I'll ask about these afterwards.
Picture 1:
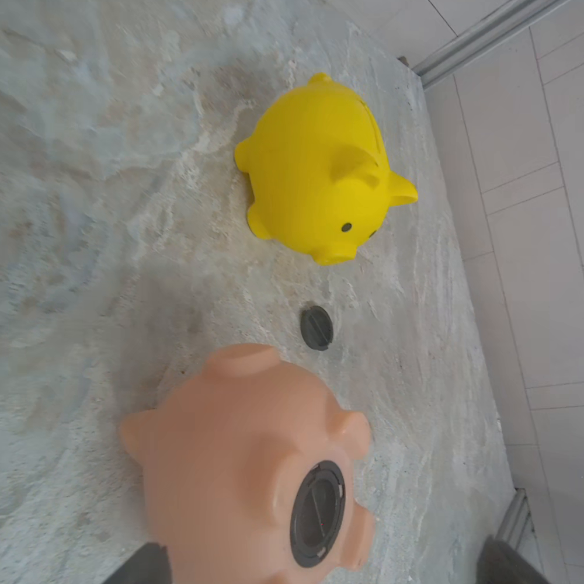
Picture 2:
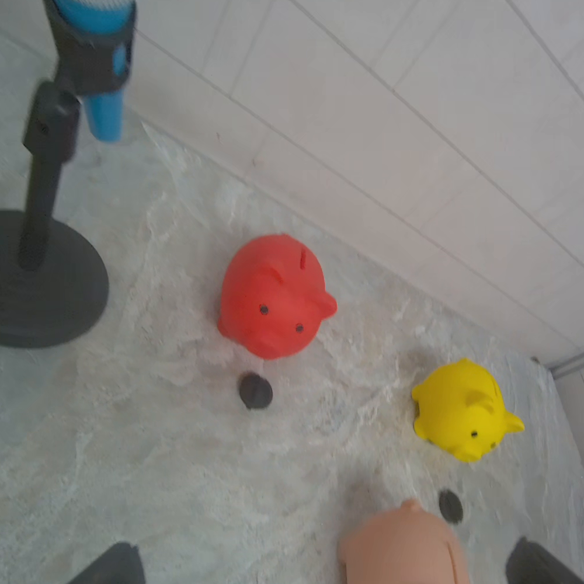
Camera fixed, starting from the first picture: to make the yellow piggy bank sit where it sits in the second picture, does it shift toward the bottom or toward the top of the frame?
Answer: toward the bottom
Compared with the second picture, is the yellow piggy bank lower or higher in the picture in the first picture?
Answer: higher
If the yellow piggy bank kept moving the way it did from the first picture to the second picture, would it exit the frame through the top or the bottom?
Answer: the bottom
